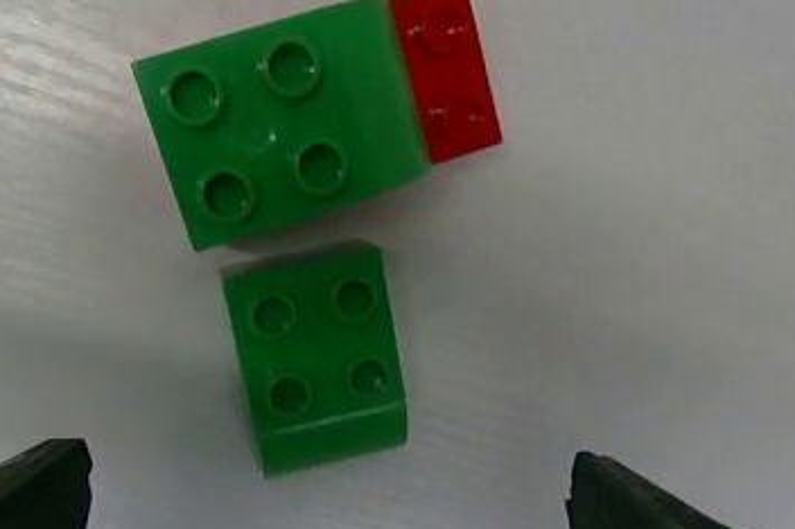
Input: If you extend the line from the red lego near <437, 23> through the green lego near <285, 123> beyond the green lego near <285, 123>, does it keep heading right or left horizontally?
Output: left
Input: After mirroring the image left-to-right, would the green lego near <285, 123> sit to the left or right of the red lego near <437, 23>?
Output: right
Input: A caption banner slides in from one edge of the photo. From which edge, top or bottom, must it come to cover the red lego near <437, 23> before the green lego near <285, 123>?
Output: top
